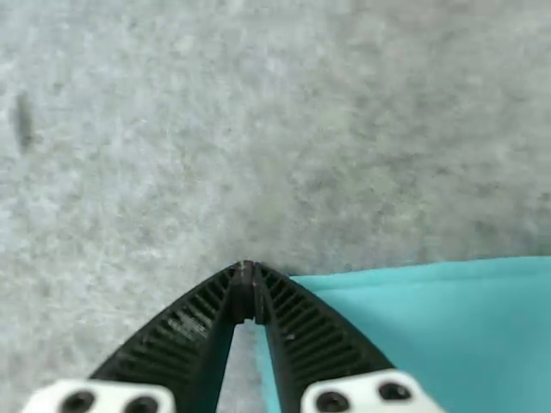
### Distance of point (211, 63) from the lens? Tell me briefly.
The photo places point (211, 63) at a depth of 12.2 cm.

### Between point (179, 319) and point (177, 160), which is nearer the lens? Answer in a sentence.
Between point (177, 160) and point (179, 319), the one closer to the camera is point (179, 319).

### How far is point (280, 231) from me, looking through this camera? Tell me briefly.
The z-distance from the camera to point (280, 231) is 12.5 cm.

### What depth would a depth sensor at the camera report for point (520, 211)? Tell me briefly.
The depth of point (520, 211) is 12.4 cm.

